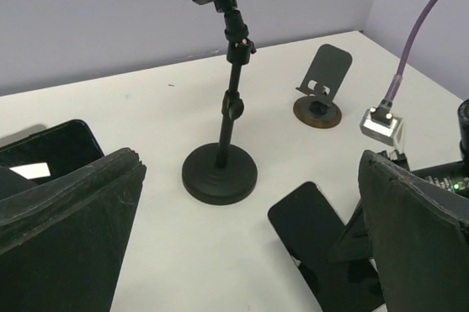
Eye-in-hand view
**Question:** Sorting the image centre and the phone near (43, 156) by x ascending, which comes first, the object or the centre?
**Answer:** the object

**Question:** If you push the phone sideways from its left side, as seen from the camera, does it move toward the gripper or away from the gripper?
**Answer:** toward the gripper

